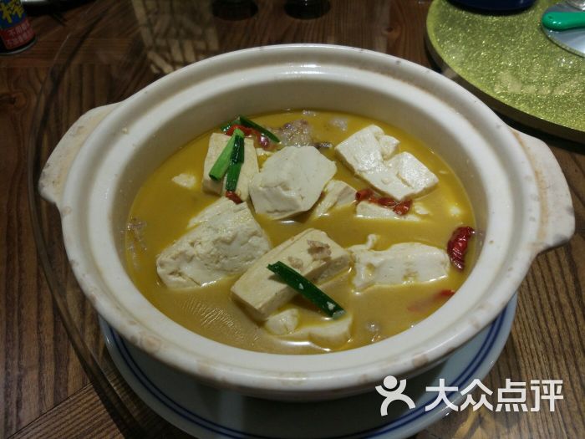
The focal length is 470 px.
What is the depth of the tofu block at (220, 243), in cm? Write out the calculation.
Edge pixels: (167, 286), (252, 214)
Physical size ~ 5.7 cm
Size in the image = sqrt((252 - 167)**2 + (286 - 214)**2) = 111 px
Depth = focal length * physical size / size in the image = 470 * 5.7 / 111 = 24.1 cm
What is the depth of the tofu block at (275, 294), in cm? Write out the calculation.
Edge pixels: (239, 303), (335, 242)
Physical size ~ 5.6 cm
Size in the image = sqrt((335 - 239)**2 + (303 - 242)**2) = 114 px
Depth = focal length * physical size / size in the image = 470 * 5.6 / 114 = 23.1 cm
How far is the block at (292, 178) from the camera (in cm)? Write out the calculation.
Edge pixels: (314, 147), (266, 217)
Physical size ~ 4.8 cm
Size in the image = sqrt((314 - 266)**2 + (217 - 147)**2) = 85 px
Depth = focal length * physical size / size in the image = 470 * 4.8 / 85 = 26.5 cm
